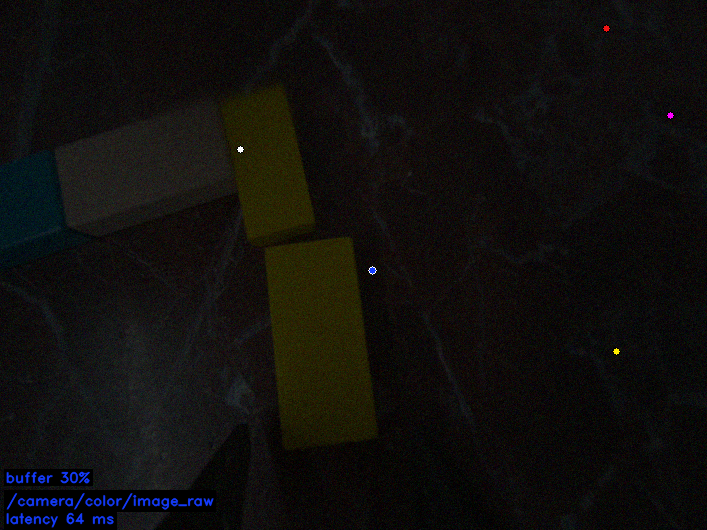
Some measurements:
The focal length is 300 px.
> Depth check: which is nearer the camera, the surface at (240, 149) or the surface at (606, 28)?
The surface at (240, 149).
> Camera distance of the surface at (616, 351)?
11.7 centimetres.
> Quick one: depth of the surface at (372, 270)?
11.5 centimetres.
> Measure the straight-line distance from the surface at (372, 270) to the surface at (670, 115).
13.5 centimetres.
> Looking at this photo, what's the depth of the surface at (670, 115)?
13.2 centimetres.
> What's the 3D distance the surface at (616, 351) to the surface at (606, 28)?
12.5 centimetres.
